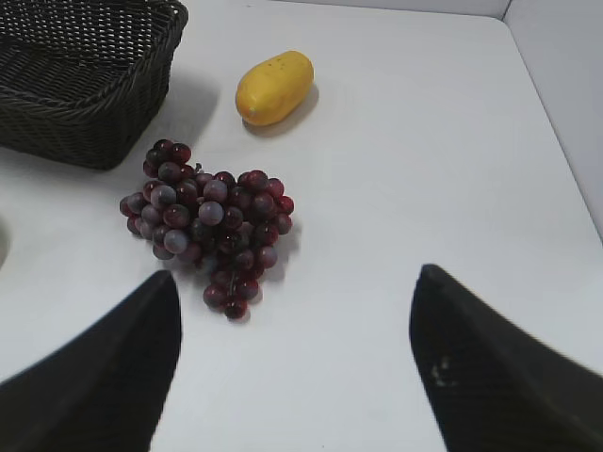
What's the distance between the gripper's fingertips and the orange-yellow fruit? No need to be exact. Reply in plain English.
About 38 cm.
